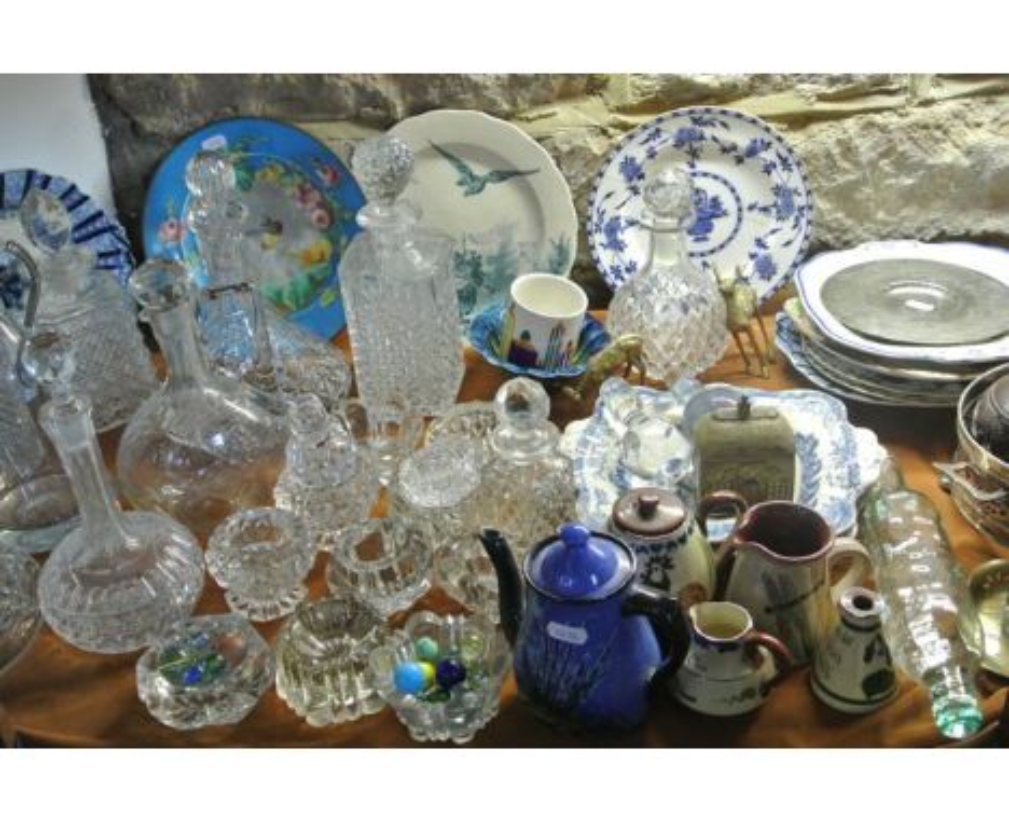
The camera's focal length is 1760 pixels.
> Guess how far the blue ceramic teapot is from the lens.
Around 4.2ft.
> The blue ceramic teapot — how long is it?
Around 0.6ft.
